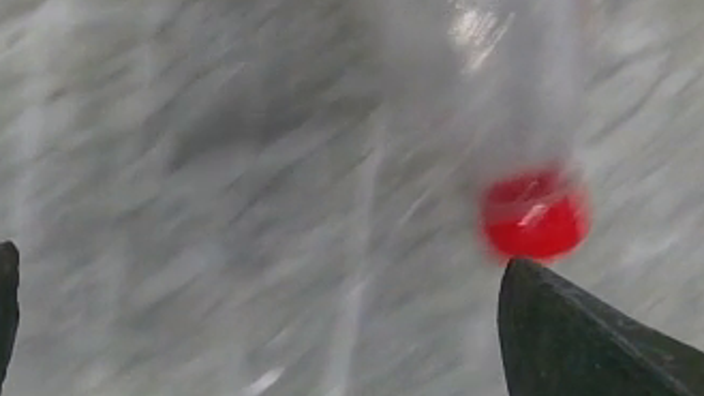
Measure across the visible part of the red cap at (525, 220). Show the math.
Physical span ≈ 3.0 cm
Opposite edges: (482, 229), (585, 208)
Span in the image = √((585 − 482)² + (229 − 208)²) = 105 px
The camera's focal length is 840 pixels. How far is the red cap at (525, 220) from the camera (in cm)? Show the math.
Distance from the camera = focal length × physical span / span in the image = 840 × 3.0 / 105 = 24.0 cm
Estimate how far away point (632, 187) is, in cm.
30.2
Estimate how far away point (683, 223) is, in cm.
31.4
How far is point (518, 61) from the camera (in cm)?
22.9
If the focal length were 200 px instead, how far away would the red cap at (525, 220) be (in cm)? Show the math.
Distance from the camera = focal length × physical span / span in the image = 200 × 3.0 / 105 = 5.7 cm
